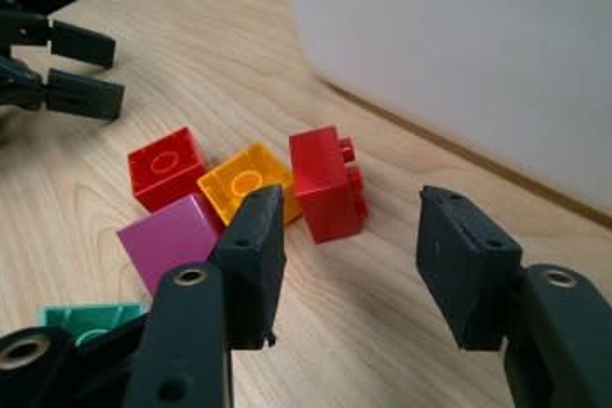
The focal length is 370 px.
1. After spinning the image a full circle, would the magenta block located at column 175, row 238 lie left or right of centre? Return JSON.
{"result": "left"}
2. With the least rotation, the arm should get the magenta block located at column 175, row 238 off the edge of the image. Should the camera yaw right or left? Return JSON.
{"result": "right"}
